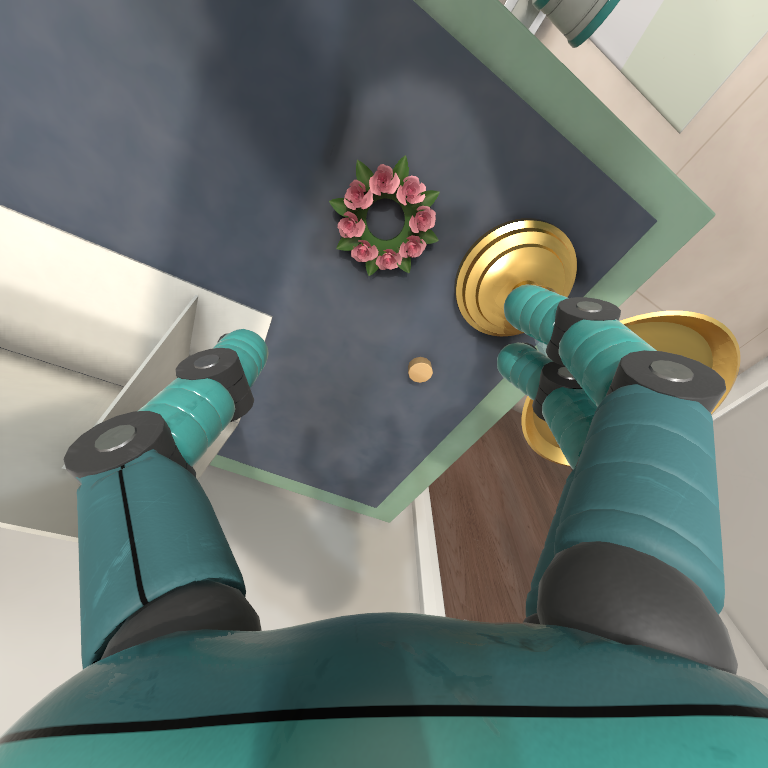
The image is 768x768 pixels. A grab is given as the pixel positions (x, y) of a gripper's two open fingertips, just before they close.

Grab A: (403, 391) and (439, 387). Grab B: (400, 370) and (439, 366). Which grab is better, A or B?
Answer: B

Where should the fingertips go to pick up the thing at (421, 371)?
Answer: [[400, 370], [439, 364]]

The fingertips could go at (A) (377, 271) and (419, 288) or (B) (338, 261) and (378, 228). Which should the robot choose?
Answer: B

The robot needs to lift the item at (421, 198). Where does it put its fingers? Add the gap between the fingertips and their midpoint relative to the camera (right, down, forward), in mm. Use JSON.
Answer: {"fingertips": [[327, 222], [375, 220]], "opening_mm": 48, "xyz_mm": [-32, -162, 334]}

